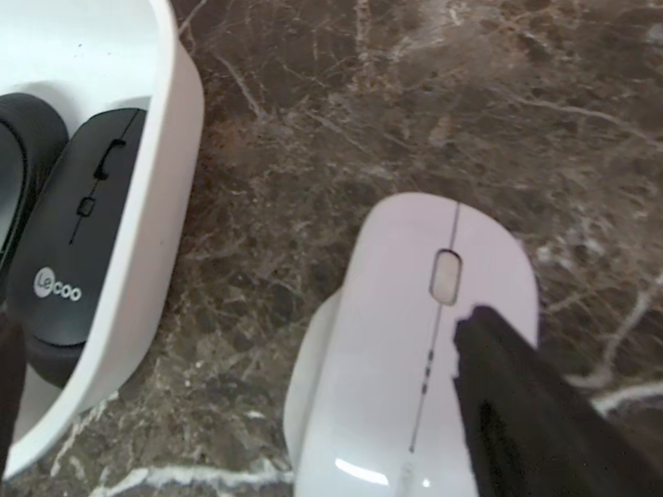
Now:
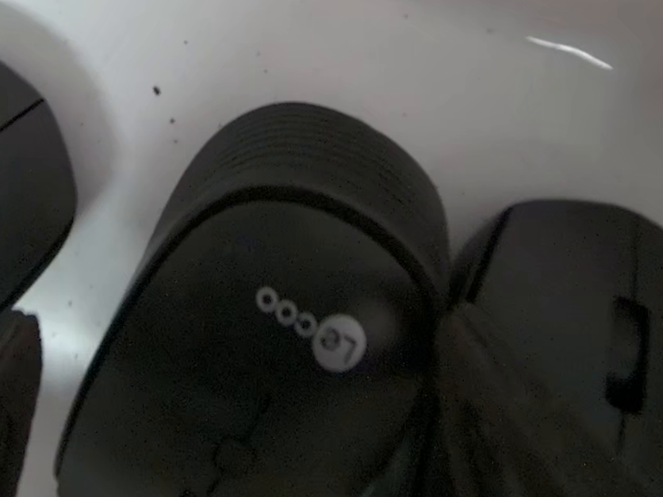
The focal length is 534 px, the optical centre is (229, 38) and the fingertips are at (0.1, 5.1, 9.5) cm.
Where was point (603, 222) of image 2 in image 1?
[123, 114]
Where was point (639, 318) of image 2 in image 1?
[120, 145]
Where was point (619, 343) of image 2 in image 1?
[108, 156]
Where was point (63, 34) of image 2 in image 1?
out of view
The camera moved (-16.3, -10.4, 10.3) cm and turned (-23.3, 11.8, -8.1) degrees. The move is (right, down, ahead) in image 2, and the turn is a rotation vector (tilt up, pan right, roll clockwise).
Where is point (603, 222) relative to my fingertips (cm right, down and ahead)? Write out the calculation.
Same point in image 1: (123, 114)
Lens distortion: small
With the camera's turn undone = (123, 114) rotated by (23.3, -11.8, 8.1) degrees = (1, -136)
Parallax in x = 1 - 603 = -602 px
Pixels from centre = 1 - 229 = -228 px
Depth = (focal length * move right - pixels from centre * move ahead) / parallax = (534 * (-16.3) - (-228) * 10.3) / (-602) = (-8704.2 - (-2348.4)) / (-602) = -6355.8 / (-602) = 10.6 cm
Right of the camera ≈ 7.5 cm
Down from the camera ≈ 3.4 cm
Offset = (right, down, depth) - fingertips = (7.5, 3.4, 10.6) - (0.1, 5.1, 9.5) = (7.4, -1.7, 1.1) cm
Would closing now pinch that exact spot? no
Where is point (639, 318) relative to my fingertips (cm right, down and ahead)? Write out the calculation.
Same point in image 1: (120, 145)
Lens distortion: small
With the camera's turn undone = (120, 145) rotated by (23.3, -11.8, 8.1) degrees = (-3, -102)
Parallax in x = -3 - 639 = -642 px
Pixels from centre = -3 - 229 = -232 px
Depth = (focal length * move right - pixels from centre * move ahead) / parallax = (534 * (-16.3) - (-232) * 10.3) / (-642) = (-8704.2 - (-2389.6)) / (-642) = -6314.6 / (-642) = 9.8 cm
Right of the camera ≈ 7.6 cm
Down from the camera ≈ 4.8 cm
Offset = (right, down, depth) - fingertips = (7.6, 4.8, 9.8) - (0.1, 5.1, 9.5) = (7.5, -0.3, 0.3) cm
Would closing now pinch that exact spot? no
